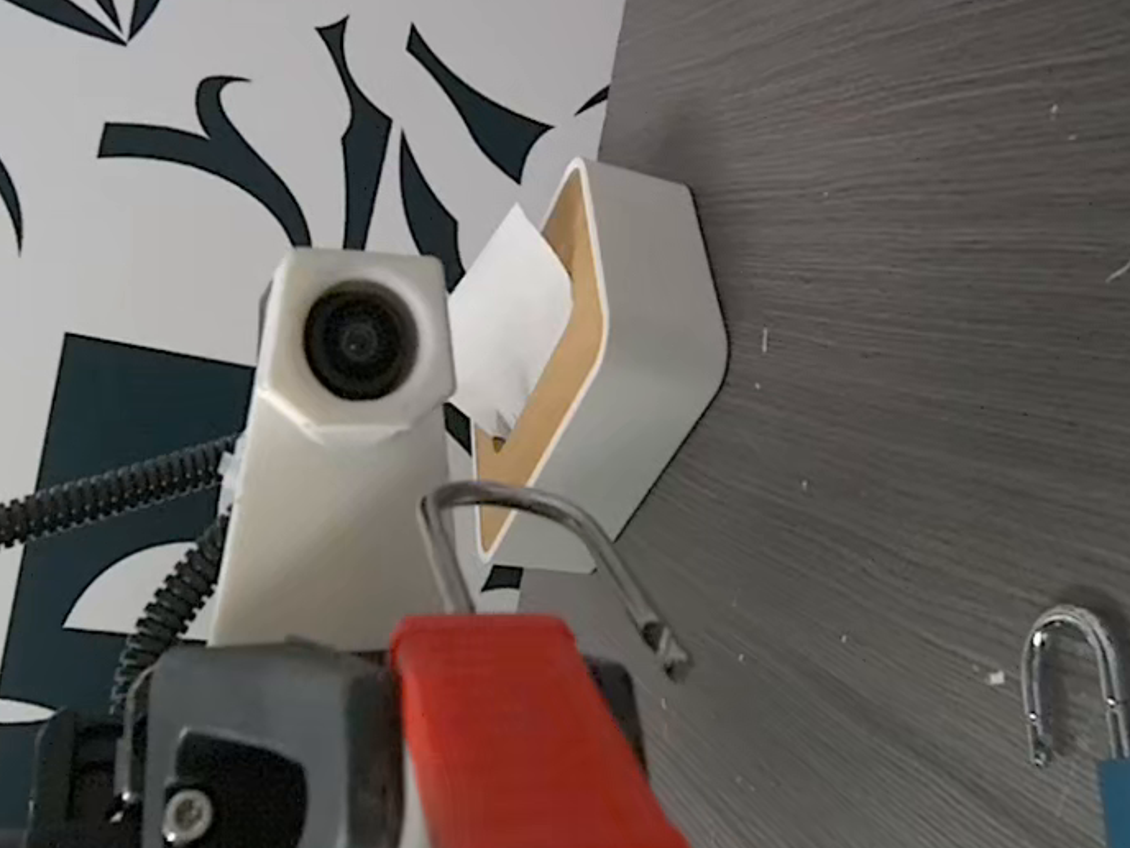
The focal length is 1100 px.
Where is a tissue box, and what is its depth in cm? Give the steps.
Pixel: (636, 368)
Endpoints: (570, 499), (671, 183)
Span in the image = √((671 - 570)² + (499 - 183)²) = 332 px
Physical span ≈ 15.0 cm
Distance from the camera = focal length · physical span / span in the image = 1100 · 15.0 / 332 = 49.7 cm
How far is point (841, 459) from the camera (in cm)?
39.7
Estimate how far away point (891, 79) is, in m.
0.41
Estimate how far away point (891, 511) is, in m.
0.37
